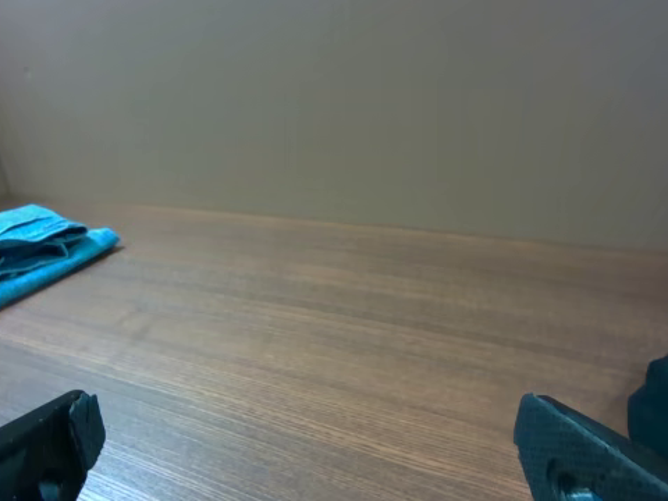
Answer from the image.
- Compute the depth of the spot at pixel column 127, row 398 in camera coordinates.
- The spot at pixel column 127, row 398 sits about 0.359 metres away.
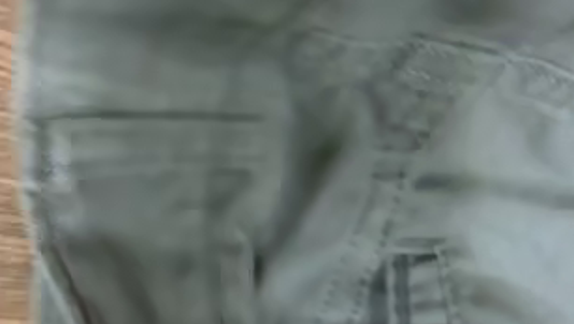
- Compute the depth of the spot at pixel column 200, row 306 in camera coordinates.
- The spot at pixel column 200, row 306 sits about 0.164 metres away.
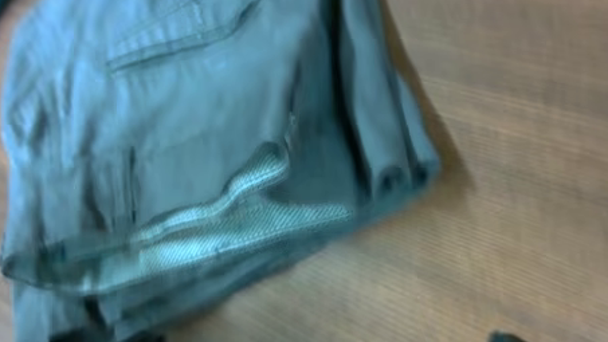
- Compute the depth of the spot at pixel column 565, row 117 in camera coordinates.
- The spot at pixel column 565, row 117 sits about 0.200 metres away.
